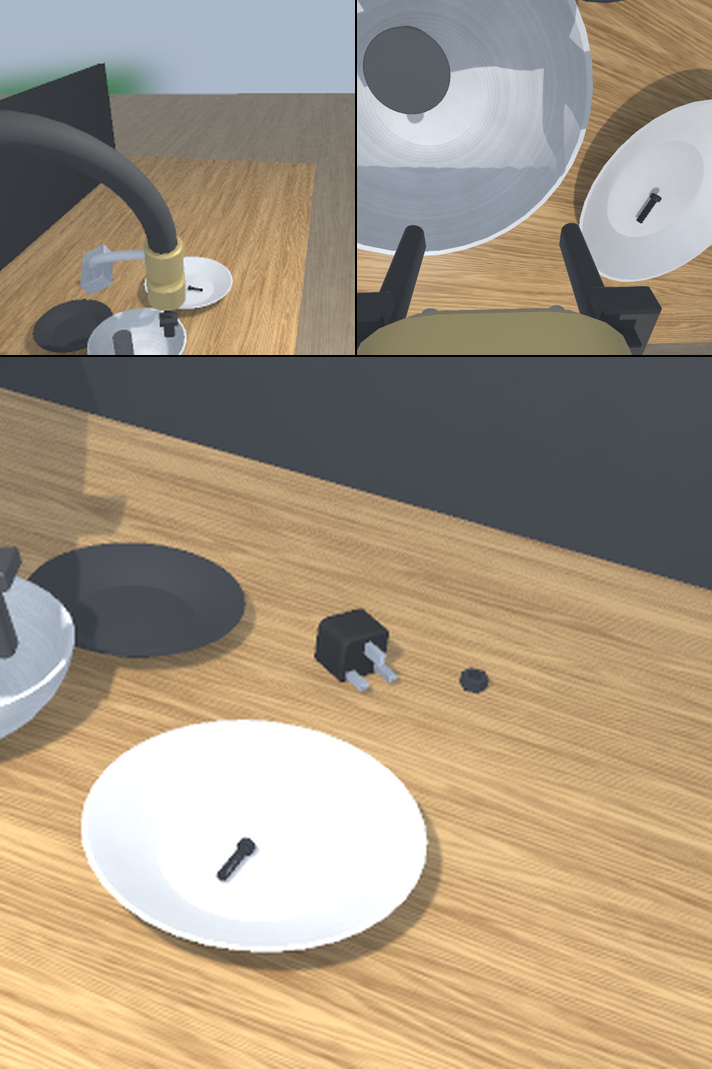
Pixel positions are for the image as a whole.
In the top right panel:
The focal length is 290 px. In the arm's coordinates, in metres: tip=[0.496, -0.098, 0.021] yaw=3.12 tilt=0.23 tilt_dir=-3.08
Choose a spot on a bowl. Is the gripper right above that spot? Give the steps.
Bowl: pixel (439, 152)
Spot straight below the gripper: (471, 179)
Offset right in the image ≈ -0.019 m
Offset up in the image ≈ 0.017 m
Image right, in the arm's axes = (cos(yaw), sin(yaw)) = (cos(3.12), sin(3.12)) = (-1.000, 0.022)
Image up, in the arm's axes = (-sin(yaw), cos(yaw)) = (-0.022, -1.000)
Move = offset right × image right + offset up × image up = -0.019 × (-1.000, 0.022) + 0.017 × (-0.022, -1.000) = (0.019, -0.017) m
Goal = tip + move = (0.496, -0.098) + (0.019, -0.017) = (0.515, -0.115) m
Length of the move = √(0.019² + (-0.017)²) = 0.025 m
Lined up (within 0.02 m)? 0.025 ≥ 0.02, so no
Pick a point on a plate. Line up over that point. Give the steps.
Plate: pixel (686, 183)
Spot straight below the gripper: (471, 179)
Offset right in the image ≈ 0.200 m
Offset up in the image ≈ -0.036 m
Image right, in the arm's axes = (cos(yaw), sin(yaw)) = (cos(3.12), sin(3.12)) = (-1.000, 0.022)
Image up, in the arm's axes = (-sin(yaw), cos(yaw)) = (-0.022, -1.000)
Move = offset right × image right + offset up × image up = 0.200 × (-1.000, 0.022) + (-0.036) × (-0.022, -1.000) = (-0.199, 0.040) m
Goal = tip + move = (0.496, -0.098) + (-0.199, 0.040) = (0.297, -0.058) m
Length of the move = √((-0.199)² + 0.040²) = 0.203 m
Lined up already (within 0.02 m)? 0.203 ≥ 0.02, so no
